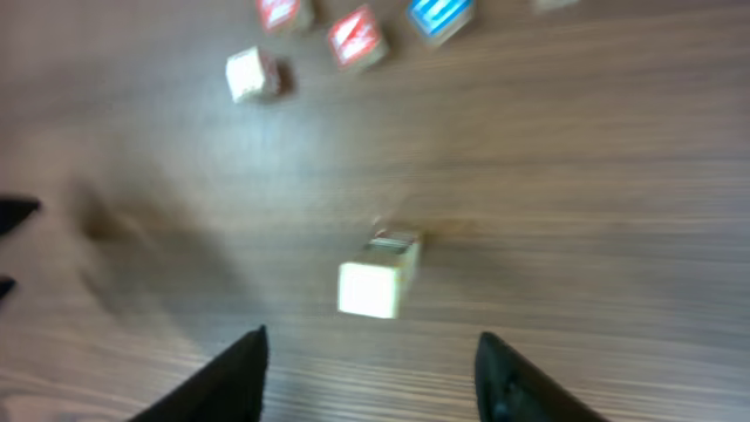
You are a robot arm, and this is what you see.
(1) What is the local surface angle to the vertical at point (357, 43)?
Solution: Approx. 82°.
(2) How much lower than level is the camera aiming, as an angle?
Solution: Approx. 74°.
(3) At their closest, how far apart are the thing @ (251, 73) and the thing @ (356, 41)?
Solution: Approx. 5.4 cm.
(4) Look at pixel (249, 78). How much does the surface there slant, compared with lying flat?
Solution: Approx. 1°.
